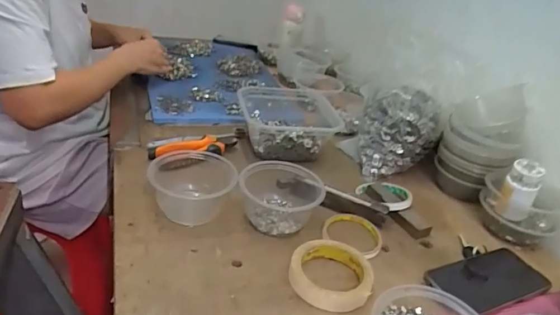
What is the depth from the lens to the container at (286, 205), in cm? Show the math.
Opposite edges: (241, 193), (326, 193)
Actual size across the view ≈ 12.0 cm
Apparent size = 326 − 241 = 85 px
Focal length ≈ 430 px
Distance = focal length × actual size / apparent size = 430 × 12.0 / 85 = 60.7 cm
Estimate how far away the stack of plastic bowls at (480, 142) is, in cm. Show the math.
Opposite edges: (510, 86), (474, 202)
Actual size across the view ≈ 20.0 cm
Apparent size = √((510 − 474)² + (202 − 86)²) = 121 px
Distance = focal length × actual size / apparent size = 430 × 20.0 / 121 = 71.1 cm
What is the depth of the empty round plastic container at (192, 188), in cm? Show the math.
Opposite edges: (146, 175), (238, 175)
Actual size across the view ≈ 12.8 cm
Apparent size = 238 − 146 = 92 px
Distance = focal length × actual size / apparent size = 430 × 12.8 / 92 = 59.8 cm
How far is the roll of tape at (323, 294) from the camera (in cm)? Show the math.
Opposite edges: (288, 275), (374, 276)
Actual size across the view ≈ 10.3 cm
Apparent size = √((374 − 288)² + (276 − 275)²) = 86 px
Distance = focal length × actual size / apparent size = 430 × 10.3 / 86 = 51.5 cm
